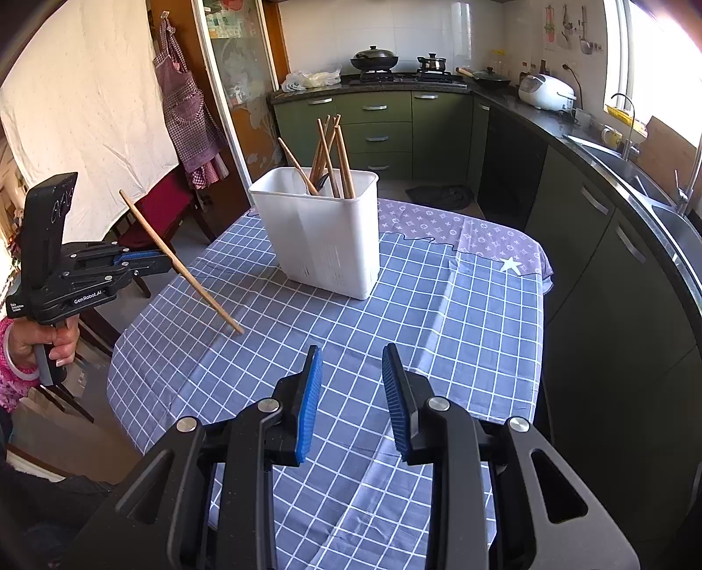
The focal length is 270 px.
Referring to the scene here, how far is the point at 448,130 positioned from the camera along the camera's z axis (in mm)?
1443

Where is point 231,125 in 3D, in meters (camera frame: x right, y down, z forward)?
(-0.549, -0.768, 1.008)

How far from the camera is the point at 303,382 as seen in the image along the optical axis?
3.69 inches

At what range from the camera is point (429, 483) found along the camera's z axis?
0.204 meters

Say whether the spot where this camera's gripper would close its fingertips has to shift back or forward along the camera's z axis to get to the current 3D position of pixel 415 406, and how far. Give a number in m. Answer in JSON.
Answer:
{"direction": "back", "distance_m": 0.051}

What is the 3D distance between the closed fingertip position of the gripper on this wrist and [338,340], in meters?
0.197

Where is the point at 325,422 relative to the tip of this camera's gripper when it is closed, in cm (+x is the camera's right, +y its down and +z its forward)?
(-2.6, 10.4, 13.1)

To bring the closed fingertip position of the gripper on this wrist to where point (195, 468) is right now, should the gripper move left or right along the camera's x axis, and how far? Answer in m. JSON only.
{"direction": "left", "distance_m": 0.043}

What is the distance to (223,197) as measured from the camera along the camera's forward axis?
1388 millimetres

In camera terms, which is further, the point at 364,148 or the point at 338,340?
the point at 364,148

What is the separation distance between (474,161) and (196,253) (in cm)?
197.9

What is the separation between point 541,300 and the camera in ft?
1.041

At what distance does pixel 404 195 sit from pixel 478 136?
2.218 feet

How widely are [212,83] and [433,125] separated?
130.0 centimetres

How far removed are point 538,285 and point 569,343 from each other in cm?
57.6

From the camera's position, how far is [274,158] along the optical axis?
157.2cm

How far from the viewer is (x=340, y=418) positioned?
0.857 ft

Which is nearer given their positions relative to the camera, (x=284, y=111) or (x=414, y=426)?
(x=414, y=426)

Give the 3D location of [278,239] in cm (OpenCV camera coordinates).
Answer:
(-8.9, -6.3, 32.9)

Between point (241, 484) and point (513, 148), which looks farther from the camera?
point (513, 148)

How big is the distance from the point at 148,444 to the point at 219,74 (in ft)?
4.596

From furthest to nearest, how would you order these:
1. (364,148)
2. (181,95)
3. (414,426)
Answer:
1. (364,148)
2. (181,95)
3. (414,426)

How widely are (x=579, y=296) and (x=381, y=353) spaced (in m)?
0.738

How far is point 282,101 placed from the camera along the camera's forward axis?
53.93 inches

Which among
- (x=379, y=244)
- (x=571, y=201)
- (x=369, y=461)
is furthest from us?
(x=571, y=201)

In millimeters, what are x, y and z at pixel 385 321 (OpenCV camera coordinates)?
(45, 40, 335)

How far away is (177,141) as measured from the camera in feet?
3.192
